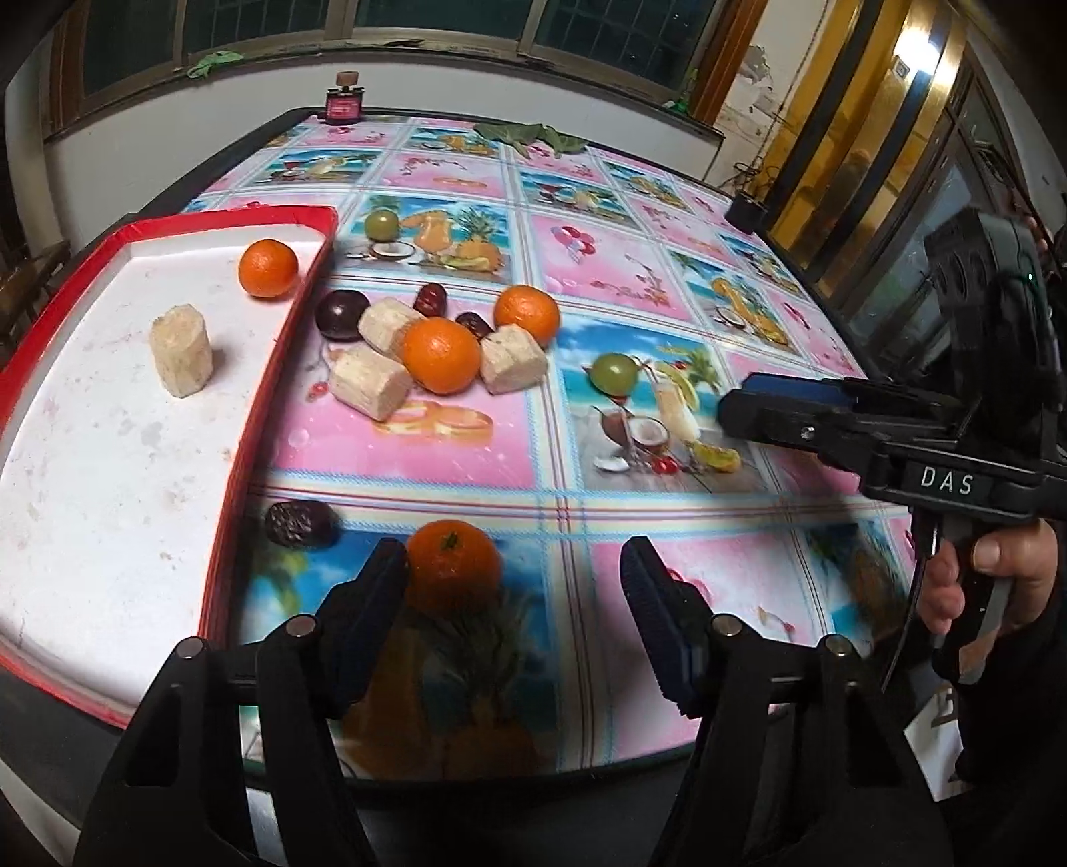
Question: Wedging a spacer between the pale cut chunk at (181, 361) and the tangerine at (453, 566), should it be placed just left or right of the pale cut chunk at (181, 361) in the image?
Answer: Right

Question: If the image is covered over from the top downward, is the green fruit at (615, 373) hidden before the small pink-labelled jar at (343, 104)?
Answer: No

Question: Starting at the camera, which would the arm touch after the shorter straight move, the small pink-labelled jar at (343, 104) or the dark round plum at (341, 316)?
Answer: The dark round plum

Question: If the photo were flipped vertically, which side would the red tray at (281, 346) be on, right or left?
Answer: Left

